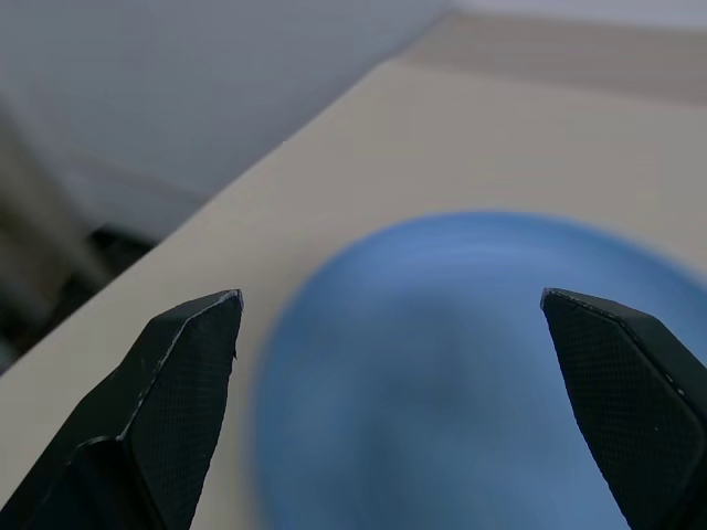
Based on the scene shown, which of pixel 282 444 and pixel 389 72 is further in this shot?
pixel 389 72

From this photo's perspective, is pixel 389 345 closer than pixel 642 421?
No

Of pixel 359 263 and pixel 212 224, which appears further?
pixel 212 224

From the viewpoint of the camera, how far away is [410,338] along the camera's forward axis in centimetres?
18.5

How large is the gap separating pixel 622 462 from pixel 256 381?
0.408ft

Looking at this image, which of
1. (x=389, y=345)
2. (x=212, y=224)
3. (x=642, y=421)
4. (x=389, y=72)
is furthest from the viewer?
(x=389, y=72)

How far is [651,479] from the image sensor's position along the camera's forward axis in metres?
0.066

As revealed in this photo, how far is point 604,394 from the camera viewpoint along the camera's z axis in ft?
0.256

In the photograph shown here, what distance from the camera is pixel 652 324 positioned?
7.4 centimetres

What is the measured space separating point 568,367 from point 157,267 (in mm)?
206

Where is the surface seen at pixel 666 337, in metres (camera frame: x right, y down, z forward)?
(0.051, 0.012, 0.071)

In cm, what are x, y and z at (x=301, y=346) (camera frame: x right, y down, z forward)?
(-2.1, 3.3, 17.9)

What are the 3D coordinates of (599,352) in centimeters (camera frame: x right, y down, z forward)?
(4.5, 1.6, 8.0)

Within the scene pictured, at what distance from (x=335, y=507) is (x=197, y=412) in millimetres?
79

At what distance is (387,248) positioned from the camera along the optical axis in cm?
21.4

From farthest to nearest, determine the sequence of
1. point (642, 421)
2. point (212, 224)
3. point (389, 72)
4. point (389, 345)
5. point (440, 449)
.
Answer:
point (389, 72) > point (212, 224) > point (389, 345) > point (440, 449) > point (642, 421)

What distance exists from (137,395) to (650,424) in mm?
76

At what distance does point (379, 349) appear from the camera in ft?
0.594

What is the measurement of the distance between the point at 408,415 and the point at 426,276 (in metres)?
0.073

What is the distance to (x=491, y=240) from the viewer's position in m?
0.218

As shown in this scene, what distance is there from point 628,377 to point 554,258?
14.8cm

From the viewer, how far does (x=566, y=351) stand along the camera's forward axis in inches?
3.68

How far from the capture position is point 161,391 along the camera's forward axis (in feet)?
0.211
